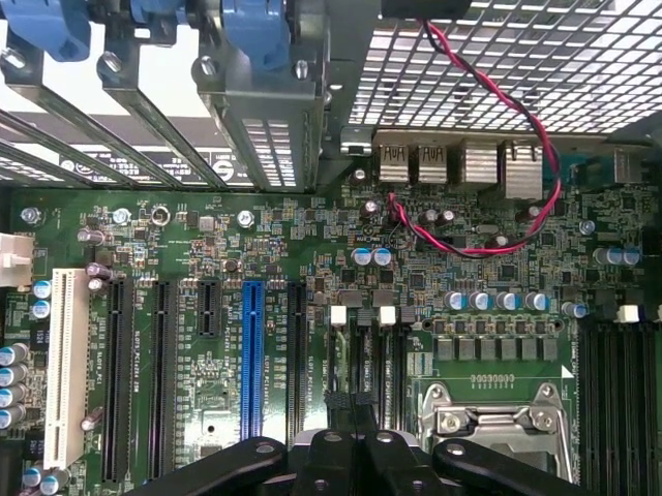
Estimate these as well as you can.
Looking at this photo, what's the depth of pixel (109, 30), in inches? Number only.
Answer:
3.4
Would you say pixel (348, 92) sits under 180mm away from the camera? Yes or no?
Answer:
yes
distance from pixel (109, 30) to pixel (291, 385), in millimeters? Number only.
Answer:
156
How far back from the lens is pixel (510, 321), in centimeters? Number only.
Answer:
20.1
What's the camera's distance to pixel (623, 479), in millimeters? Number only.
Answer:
198
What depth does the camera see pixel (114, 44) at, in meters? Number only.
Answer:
0.088
